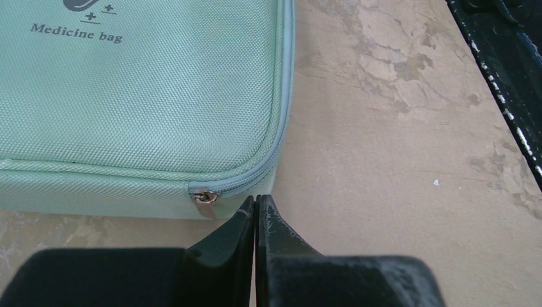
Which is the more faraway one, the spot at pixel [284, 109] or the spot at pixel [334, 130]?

The spot at pixel [334, 130].

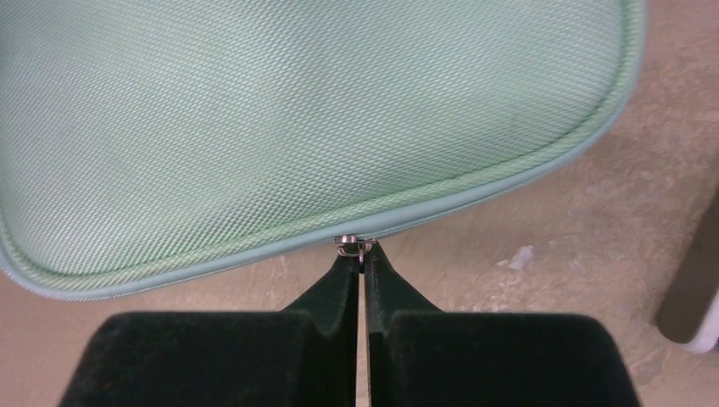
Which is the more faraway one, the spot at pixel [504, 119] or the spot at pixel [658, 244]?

The spot at pixel [658, 244].

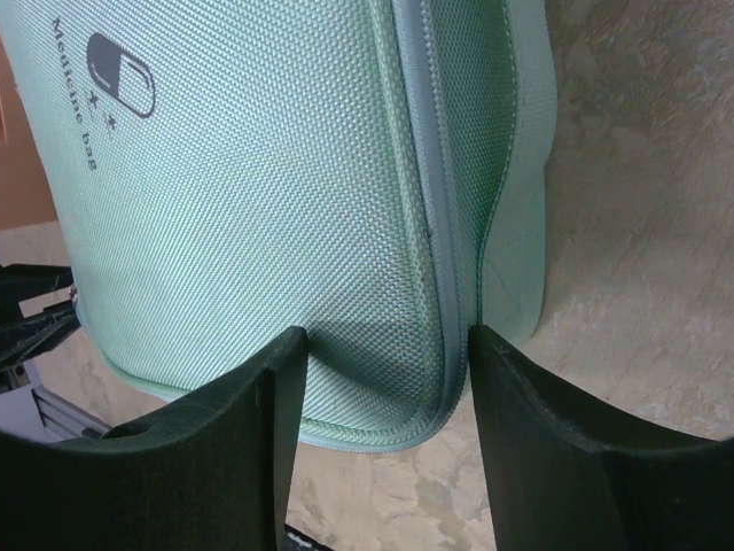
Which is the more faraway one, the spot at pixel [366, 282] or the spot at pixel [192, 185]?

The spot at pixel [192, 185].

